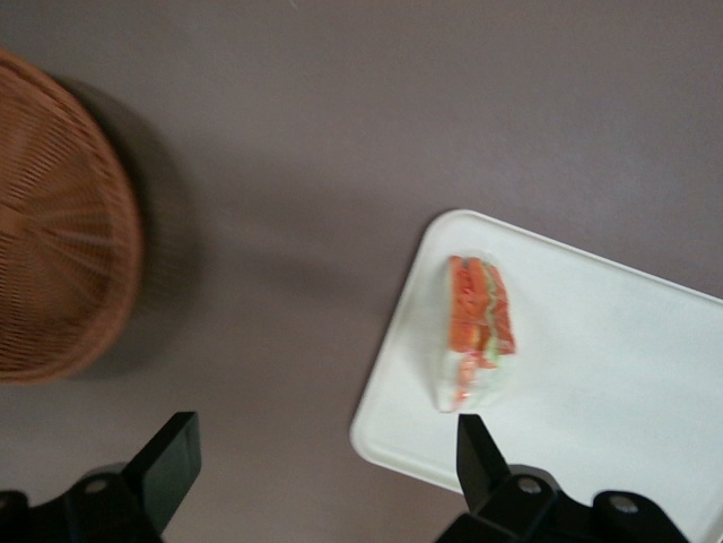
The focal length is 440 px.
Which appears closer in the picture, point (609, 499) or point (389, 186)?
point (609, 499)

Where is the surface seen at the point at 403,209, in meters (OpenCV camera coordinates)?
(0.034, -0.059, 0.385)

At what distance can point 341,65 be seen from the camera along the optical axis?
362 millimetres

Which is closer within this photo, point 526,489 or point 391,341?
point 526,489

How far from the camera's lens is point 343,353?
0.422 m

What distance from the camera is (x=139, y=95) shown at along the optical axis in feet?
1.257

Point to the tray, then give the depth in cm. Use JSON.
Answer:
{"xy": [632, 373], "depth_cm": 39.9}

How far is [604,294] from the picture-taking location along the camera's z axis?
0.384 metres

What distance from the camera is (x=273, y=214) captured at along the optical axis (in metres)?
0.397

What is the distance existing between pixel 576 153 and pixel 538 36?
0.097 m

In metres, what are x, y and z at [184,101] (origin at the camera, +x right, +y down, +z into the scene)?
(-0.157, -0.154, 0.381)

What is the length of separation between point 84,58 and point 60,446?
15.79 inches

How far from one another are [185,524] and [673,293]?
55.1cm

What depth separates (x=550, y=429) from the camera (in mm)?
418

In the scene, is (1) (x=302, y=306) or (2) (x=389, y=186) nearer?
(2) (x=389, y=186)

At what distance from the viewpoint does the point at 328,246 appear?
0.399 m

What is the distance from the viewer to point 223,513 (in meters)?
0.482

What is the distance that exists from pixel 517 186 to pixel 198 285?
30.6 centimetres
